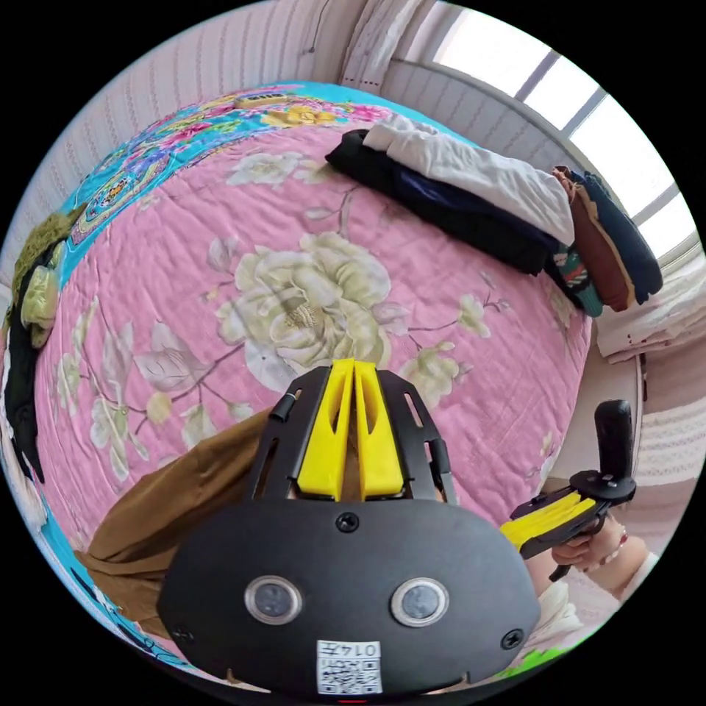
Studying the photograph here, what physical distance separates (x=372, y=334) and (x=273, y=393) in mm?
103

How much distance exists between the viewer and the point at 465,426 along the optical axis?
0.608ft

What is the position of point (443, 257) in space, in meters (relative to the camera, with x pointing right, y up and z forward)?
(0.112, 0.129, 0.232)

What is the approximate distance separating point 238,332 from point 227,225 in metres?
0.136

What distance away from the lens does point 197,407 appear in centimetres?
15.1

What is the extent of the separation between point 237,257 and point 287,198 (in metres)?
0.105

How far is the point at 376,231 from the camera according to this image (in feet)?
0.718

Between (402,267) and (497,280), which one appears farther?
(497,280)

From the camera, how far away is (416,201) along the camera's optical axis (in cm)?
22.2

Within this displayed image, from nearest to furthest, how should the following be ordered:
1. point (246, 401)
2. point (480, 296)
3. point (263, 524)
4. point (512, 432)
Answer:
point (263, 524) < point (246, 401) < point (512, 432) < point (480, 296)

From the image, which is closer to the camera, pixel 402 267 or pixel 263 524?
pixel 263 524

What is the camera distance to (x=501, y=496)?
0.178 metres

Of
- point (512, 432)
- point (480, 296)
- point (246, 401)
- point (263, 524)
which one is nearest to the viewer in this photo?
point (263, 524)

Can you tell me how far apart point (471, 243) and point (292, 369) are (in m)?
0.294

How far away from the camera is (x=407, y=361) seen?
0.620 feet

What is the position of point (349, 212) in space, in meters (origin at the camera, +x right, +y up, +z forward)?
(-0.008, 0.179, 0.217)

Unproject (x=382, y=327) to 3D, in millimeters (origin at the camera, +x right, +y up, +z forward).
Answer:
(24, 29, 192)

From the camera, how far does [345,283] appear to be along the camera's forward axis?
197 millimetres

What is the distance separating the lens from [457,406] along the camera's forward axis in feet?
0.617

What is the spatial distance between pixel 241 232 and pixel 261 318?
0.112 metres

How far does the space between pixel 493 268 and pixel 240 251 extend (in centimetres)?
33.3

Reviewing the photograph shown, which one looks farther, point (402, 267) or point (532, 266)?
point (532, 266)

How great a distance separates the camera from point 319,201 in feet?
0.696
